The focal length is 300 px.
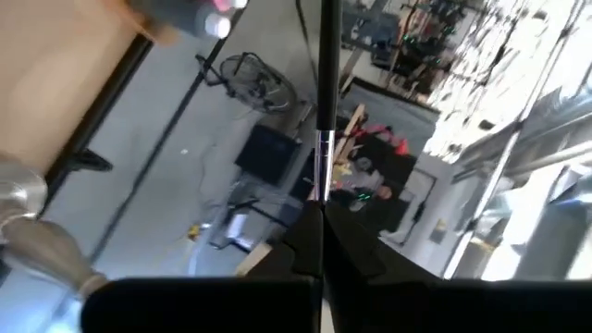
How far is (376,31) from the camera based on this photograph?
334.8 cm

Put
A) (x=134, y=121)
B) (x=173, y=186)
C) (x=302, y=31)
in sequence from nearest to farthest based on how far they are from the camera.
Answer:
1. (x=134, y=121)
2. (x=173, y=186)
3. (x=302, y=31)

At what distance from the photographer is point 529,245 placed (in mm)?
2403

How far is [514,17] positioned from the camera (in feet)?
10.64

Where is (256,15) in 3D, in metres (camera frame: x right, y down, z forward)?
(-0.272, -1.074, 2.146)

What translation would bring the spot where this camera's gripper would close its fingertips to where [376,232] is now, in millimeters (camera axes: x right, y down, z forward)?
(876, 719, 3159)

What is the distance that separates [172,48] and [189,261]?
6.997ft

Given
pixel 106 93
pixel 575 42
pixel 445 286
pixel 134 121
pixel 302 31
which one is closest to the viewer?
pixel 445 286

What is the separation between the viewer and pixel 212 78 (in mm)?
1999

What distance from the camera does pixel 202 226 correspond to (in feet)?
9.53

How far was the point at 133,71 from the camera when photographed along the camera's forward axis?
479 millimetres

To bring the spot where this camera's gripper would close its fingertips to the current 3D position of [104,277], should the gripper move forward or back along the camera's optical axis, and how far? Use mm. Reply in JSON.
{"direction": "forward", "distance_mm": 220}

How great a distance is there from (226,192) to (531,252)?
2.72 metres

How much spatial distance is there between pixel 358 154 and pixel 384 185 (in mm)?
439

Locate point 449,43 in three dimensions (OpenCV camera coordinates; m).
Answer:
(1.708, -1.337, 3.295)

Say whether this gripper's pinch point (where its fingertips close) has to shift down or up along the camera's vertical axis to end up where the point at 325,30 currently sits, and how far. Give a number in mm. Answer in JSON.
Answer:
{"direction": "up", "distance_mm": 60}

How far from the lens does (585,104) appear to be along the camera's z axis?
9.349 feet

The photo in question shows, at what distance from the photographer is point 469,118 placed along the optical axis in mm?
3447

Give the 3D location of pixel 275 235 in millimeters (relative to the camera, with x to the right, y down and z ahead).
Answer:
(-226, 822, 3506)

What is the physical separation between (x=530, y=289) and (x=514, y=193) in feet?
11.99

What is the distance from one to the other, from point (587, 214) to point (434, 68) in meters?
2.00

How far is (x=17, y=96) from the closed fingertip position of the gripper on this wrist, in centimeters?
45.7

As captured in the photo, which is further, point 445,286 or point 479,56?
point 479,56

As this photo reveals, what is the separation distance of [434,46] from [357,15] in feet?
3.01

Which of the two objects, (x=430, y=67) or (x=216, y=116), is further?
(x=430, y=67)

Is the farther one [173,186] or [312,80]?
[312,80]

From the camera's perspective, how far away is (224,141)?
2563mm
